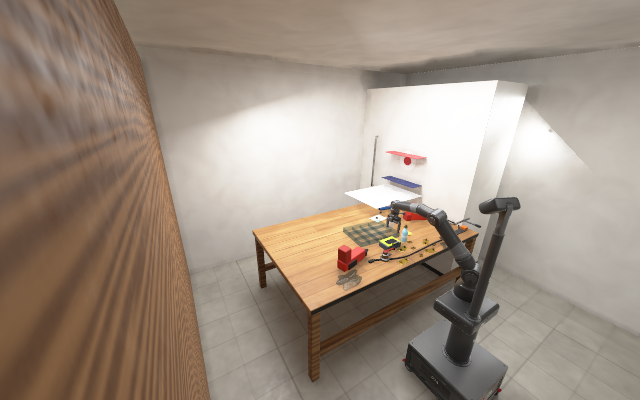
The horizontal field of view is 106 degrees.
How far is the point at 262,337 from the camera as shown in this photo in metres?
2.259

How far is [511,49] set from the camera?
2246 mm

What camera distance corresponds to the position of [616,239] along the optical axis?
7.583 ft

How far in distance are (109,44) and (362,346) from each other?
2.501 meters

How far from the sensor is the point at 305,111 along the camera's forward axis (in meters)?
3.205

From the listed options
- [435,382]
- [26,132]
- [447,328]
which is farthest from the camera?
[447,328]

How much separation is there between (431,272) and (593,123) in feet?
7.228

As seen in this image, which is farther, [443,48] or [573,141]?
[573,141]

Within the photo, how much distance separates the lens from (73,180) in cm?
23.4

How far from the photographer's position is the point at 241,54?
2.596 metres

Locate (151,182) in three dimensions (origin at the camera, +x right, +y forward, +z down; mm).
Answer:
(-640, 920, -66)

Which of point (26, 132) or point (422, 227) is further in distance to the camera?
point (422, 227)

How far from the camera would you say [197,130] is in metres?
2.626

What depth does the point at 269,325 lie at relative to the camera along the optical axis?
7.815ft

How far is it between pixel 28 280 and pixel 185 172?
2896 mm

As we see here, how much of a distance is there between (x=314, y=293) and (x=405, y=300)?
3.529ft

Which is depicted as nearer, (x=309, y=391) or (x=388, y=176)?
(x=309, y=391)

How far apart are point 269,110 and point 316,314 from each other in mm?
2359

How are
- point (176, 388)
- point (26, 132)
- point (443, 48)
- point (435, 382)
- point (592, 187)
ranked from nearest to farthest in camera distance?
point (26, 132) < point (176, 388) < point (435, 382) < point (443, 48) < point (592, 187)

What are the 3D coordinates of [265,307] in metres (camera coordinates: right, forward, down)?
(-0.583, 2.593, 1.151)

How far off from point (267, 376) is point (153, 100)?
269.4 centimetres

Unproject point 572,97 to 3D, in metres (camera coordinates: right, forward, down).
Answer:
(2.489, 2.388, -1.011)

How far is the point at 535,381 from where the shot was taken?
1.919 meters
